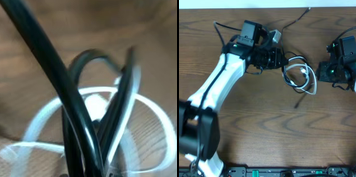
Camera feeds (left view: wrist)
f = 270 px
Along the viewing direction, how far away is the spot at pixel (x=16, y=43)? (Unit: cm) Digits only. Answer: 24.4
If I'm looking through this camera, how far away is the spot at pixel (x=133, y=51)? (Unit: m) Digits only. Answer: 0.355
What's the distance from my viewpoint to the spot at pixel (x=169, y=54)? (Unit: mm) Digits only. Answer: 419
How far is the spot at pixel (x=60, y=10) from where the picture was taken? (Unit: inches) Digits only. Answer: 10.9
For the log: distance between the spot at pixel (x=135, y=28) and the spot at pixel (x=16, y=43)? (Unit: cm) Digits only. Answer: 17.5
